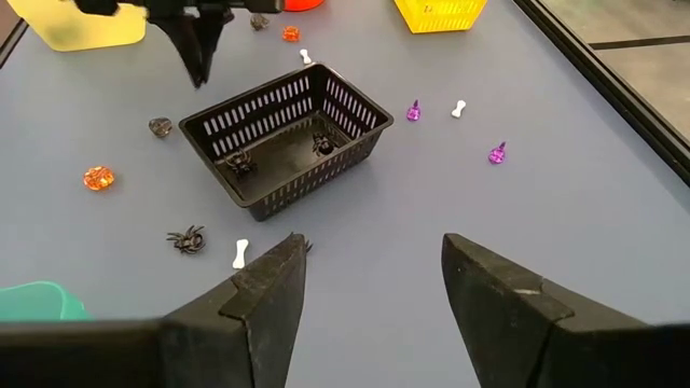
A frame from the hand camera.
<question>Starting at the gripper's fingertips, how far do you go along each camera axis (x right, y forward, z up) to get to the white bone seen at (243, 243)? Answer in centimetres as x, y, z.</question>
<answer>(-9.2, 18.1, -2.3)</answer>
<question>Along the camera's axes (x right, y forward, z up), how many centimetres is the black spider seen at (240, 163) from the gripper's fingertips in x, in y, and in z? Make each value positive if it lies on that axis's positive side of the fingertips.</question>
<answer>(-10.7, 23.0, 4.7)</answer>
